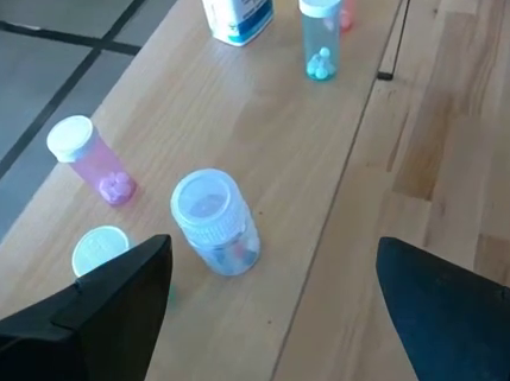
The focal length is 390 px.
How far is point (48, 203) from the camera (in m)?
0.26
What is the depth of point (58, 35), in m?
2.12
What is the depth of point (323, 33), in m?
0.24
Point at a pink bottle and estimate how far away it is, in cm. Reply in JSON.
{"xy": [76, 145], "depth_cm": 20.0}
